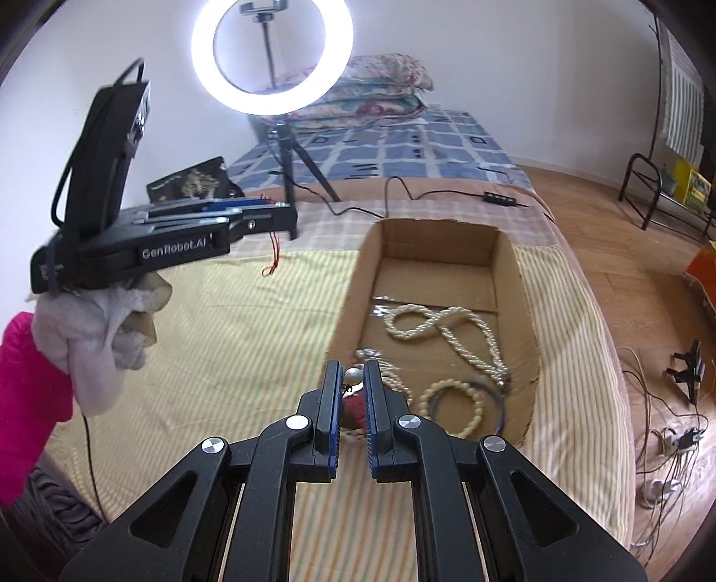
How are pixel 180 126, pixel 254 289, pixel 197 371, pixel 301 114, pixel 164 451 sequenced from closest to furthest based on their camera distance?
pixel 164 451
pixel 197 371
pixel 254 289
pixel 180 126
pixel 301 114

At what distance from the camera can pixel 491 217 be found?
423 millimetres

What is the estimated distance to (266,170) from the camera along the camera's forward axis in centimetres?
75.7

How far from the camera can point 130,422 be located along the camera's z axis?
250 millimetres

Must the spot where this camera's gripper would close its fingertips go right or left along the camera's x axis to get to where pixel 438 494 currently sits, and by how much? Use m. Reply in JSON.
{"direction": "right", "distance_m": 0.018}

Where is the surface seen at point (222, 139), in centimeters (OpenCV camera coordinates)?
(-49.9, -60.7, 84.4)

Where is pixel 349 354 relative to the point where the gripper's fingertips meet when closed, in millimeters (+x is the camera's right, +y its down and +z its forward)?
(-4, 18, 134)

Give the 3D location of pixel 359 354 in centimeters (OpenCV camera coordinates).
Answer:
(0.7, 5.8, 27.9)

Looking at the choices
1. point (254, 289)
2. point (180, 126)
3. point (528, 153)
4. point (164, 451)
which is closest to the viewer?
point (164, 451)

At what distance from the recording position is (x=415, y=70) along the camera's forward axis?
757 millimetres

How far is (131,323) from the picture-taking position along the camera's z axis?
13.6cm

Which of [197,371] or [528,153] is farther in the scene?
[528,153]

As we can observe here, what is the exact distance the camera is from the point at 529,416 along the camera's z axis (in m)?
0.16

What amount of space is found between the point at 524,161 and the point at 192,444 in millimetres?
1917

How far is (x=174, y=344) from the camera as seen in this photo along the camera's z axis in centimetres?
32.9

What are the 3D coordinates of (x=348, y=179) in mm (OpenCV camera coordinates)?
(-10, -283, 620)

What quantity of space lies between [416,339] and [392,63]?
1027 mm

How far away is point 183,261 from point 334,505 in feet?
0.72

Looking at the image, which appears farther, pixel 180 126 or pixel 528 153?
pixel 528 153

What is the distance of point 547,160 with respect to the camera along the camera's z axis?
1.24m

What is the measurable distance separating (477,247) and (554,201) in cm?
116.5

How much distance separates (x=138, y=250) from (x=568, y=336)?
388 millimetres

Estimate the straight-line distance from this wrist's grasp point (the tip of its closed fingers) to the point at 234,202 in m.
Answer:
0.15

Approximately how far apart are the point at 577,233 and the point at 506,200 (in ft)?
2.59

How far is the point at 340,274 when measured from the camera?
373 millimetres

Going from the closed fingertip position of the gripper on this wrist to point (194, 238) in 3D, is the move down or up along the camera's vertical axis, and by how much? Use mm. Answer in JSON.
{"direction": "up", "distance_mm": 64}

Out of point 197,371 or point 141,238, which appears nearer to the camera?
point 141,238
